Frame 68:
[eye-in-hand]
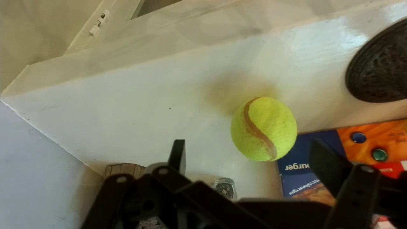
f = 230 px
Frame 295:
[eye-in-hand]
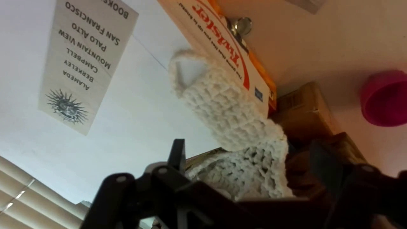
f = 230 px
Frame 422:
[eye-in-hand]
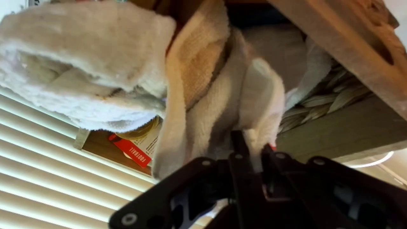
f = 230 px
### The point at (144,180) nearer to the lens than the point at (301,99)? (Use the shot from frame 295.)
yep

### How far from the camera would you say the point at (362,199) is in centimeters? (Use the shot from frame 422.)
10.1

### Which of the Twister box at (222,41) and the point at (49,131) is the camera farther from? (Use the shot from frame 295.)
point at (49,131)

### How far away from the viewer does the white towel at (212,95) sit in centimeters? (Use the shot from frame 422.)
13.8

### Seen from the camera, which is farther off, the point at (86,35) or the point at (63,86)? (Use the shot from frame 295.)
point at (63,86)

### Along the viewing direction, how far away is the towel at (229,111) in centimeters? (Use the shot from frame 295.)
17.8

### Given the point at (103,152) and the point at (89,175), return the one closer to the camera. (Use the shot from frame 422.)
point at (103,152)

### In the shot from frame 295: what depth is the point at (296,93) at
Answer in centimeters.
27.8

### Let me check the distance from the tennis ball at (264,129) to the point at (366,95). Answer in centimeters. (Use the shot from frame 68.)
11.0

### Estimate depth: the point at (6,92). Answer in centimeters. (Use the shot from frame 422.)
34.4

